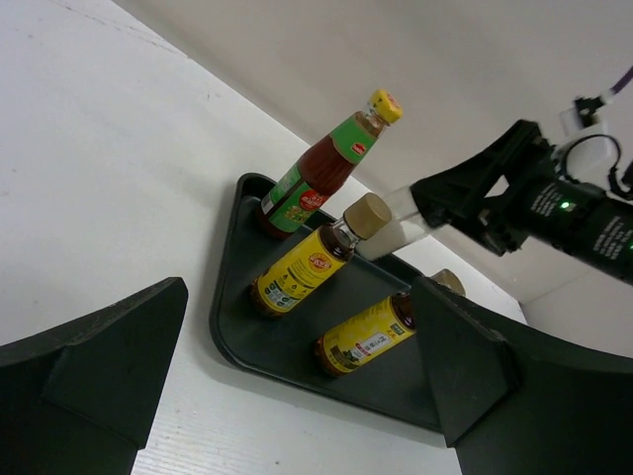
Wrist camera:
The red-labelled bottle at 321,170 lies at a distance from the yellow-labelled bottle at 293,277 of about 115 mm.
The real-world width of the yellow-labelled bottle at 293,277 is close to 37 mm.
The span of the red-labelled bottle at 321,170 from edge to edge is 47 mm.
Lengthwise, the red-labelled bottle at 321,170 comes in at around 187 mm.
